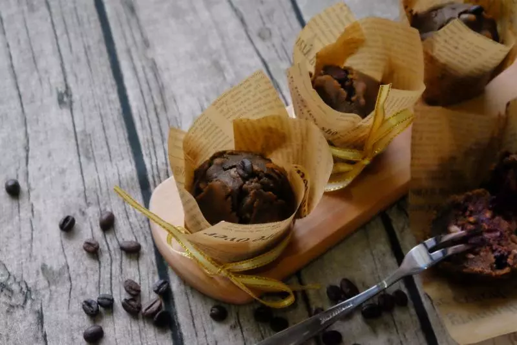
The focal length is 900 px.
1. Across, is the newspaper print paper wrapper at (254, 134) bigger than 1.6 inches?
Yes.
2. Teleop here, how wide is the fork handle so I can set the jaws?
0.3 inches.
